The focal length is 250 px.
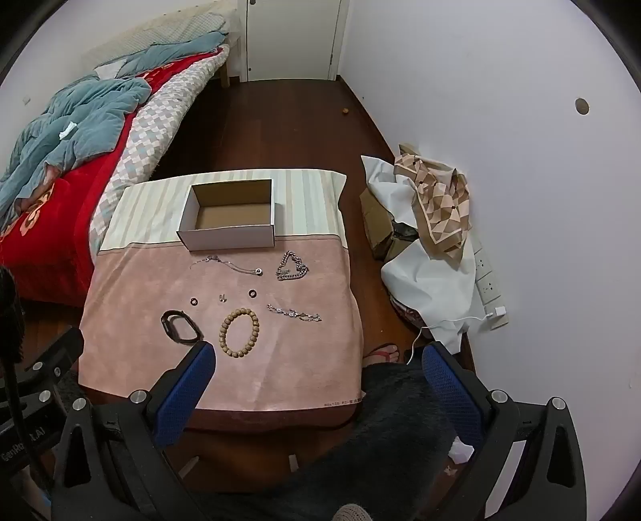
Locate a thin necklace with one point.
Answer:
(232, 266)

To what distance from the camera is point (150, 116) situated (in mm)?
639

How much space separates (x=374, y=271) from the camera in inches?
38.96

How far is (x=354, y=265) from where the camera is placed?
3.257 ft

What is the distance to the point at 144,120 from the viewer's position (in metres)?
0.62

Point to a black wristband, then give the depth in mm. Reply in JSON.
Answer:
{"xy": [181, 325], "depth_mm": 384}

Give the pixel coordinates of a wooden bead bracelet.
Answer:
[239,331]

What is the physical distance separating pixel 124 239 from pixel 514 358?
113.8cm

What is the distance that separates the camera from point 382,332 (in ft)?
2.87

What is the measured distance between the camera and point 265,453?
25.07 inches

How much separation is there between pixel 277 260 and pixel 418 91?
1.07 m

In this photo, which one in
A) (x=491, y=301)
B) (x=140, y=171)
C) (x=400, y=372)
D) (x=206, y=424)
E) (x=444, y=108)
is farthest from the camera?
(x=444, y=108)

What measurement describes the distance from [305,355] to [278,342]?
1.95 inches

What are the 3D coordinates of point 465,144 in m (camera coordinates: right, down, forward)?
(0.531, -0.464, 0.687)

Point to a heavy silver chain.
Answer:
[291,266]

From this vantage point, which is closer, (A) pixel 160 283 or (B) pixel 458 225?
(A) pixel 160 283

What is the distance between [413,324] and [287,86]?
2.17 meters

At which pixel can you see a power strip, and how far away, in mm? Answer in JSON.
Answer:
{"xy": [490, 284], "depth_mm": 680}

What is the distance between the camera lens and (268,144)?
1.30m

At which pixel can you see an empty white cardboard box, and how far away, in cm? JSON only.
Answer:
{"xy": [230, 219], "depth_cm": 49.3}

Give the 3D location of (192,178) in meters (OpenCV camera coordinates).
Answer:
(-0.321, -0.240, 0.539)

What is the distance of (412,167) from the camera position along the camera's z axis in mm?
913

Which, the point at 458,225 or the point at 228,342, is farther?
the point at 458,225
